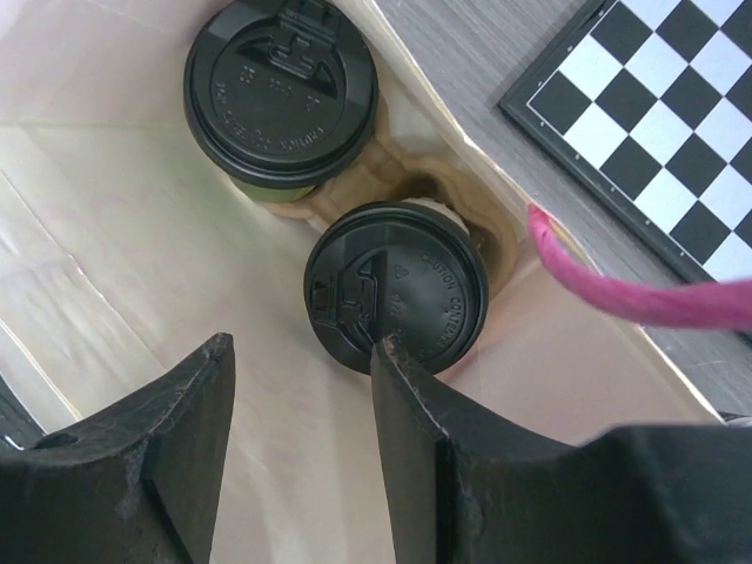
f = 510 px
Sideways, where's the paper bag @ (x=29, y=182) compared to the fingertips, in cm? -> In the left-right direction, the paper bag @ (x=29, y=182) is displaced from the claw by 9.2 cm to the left.
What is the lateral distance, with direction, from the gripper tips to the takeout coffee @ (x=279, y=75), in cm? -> With respect to the gripper tips, the lateral displacement of the takeout coffee @ (x=279, y=75) is 1.1 cm to the left.
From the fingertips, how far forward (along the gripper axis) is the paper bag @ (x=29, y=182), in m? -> Along where the gripper points, the separation between its tips and the paper bag @ (x=29, y=182) is 0.054 m.
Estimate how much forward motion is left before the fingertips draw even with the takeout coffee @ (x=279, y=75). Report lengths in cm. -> The takeout coffee @ (x=279, y=75) lies ahead of the gripper tips, along the gripper axis, by 12.5 cm.
